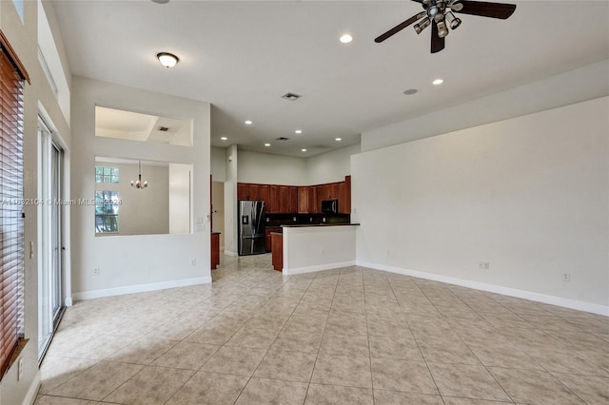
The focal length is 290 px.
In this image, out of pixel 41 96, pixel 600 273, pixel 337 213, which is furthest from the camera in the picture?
pixel 337 213

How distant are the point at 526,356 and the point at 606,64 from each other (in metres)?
4.08

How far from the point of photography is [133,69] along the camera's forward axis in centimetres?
410

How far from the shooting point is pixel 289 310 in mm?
3918

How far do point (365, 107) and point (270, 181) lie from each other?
493cm

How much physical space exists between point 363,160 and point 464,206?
2601 mm

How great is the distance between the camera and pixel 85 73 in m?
4.22

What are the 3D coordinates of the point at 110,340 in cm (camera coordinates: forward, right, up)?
(299, -199, -143)

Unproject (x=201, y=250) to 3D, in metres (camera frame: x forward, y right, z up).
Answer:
(5.31, -1.88, -0.88)

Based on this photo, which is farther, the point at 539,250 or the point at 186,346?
the point at 539,250

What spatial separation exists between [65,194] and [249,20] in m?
3.47

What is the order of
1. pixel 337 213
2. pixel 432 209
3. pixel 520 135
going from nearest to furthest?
pixel 520 135 → pixel 432 209 → pixel 337 213

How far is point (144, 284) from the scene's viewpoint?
4.77 meters

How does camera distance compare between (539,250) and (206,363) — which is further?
(539,250)

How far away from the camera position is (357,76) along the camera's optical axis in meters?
4.37

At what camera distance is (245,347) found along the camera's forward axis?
2842 millimetres

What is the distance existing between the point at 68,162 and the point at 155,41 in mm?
2184

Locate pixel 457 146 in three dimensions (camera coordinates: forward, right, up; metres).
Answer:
(5.27, 2.77, 1.01)

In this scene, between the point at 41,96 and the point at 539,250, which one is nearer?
the point at 41,96

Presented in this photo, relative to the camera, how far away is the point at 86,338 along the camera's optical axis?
3.04 m

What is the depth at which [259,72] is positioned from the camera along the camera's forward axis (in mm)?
4227

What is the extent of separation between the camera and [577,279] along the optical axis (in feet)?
13.0

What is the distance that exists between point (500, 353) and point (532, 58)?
3709 millimetres
